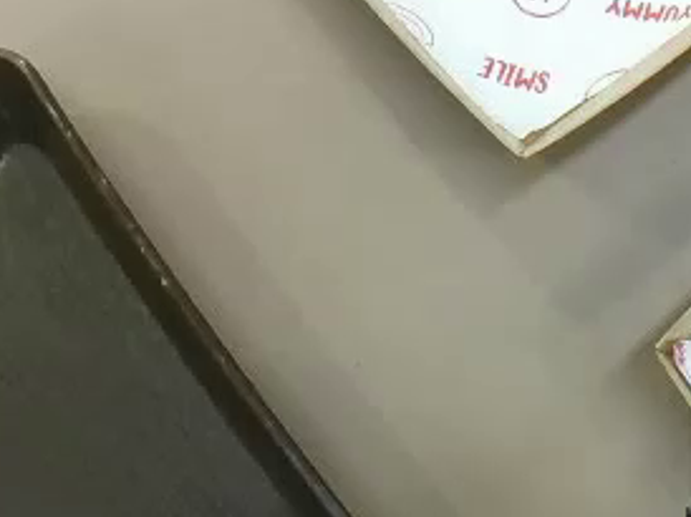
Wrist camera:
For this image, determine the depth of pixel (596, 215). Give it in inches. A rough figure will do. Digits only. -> 10
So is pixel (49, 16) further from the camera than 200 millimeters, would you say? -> yes
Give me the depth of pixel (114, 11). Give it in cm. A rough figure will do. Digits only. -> 28
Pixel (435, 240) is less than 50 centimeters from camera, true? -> yes
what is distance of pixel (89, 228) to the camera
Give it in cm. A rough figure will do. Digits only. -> 27
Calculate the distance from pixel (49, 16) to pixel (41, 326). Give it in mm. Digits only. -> 104
